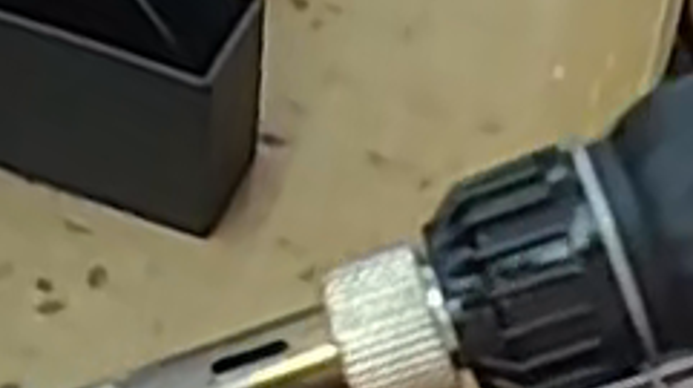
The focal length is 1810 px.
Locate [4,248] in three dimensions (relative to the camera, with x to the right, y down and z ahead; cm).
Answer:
(-4.4, 0.7, 22.9)

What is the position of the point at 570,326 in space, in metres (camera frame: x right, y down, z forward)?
(0.017, 0.010, 0.138)

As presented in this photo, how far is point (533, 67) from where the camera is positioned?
252mm

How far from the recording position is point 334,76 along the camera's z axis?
251 millimetres

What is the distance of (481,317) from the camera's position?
0.455 ft

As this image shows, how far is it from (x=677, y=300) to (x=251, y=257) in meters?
0.099

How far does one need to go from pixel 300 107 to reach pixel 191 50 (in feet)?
0.088

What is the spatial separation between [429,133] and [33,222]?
0.178ft

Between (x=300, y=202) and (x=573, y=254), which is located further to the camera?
(x=300, y=202)

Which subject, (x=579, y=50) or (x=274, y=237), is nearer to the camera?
(x=274, y=237)

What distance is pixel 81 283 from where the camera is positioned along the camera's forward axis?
22.6 cm

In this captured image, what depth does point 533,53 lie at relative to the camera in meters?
0.254

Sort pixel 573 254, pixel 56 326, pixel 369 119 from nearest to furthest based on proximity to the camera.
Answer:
1. pixel 573 254
2. pixel 56 326
3. pixel 369 119

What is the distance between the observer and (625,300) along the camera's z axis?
0.451ft

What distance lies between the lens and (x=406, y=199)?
0.238 metres

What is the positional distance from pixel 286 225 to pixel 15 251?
0.035 m

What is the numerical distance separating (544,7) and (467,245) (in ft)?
0.407

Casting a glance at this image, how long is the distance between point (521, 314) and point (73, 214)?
0.106 m

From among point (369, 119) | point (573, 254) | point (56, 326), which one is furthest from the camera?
point (369, 119)

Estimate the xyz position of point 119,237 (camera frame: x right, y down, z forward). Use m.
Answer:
(-0.029, 0.005, 0.230)

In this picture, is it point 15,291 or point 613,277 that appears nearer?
point 613,277

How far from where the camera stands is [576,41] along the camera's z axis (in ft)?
0.839

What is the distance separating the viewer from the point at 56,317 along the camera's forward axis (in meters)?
0.223
